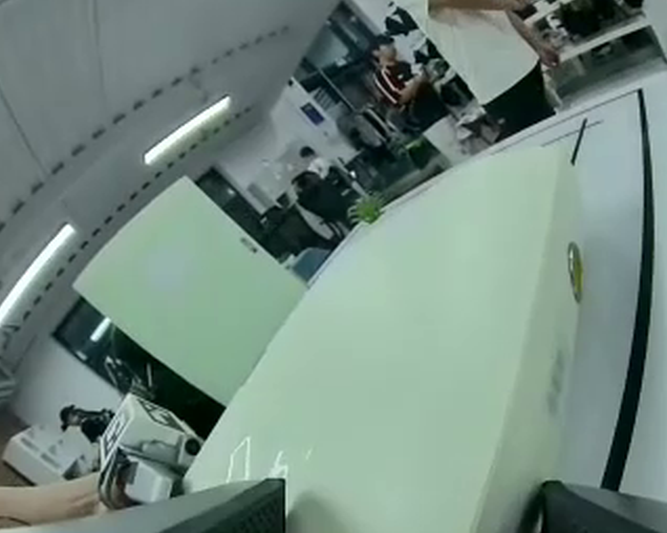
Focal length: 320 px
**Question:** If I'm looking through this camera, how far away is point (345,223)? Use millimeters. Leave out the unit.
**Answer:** 2719

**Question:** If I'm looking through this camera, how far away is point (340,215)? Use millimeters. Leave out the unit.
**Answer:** 2679

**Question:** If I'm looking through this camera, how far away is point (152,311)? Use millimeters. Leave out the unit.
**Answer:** 484

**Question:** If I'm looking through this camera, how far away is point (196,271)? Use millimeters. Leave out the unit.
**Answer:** 526

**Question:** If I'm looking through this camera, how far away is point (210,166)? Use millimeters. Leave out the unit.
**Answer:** 5239

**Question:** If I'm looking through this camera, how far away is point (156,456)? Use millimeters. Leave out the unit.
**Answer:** 263

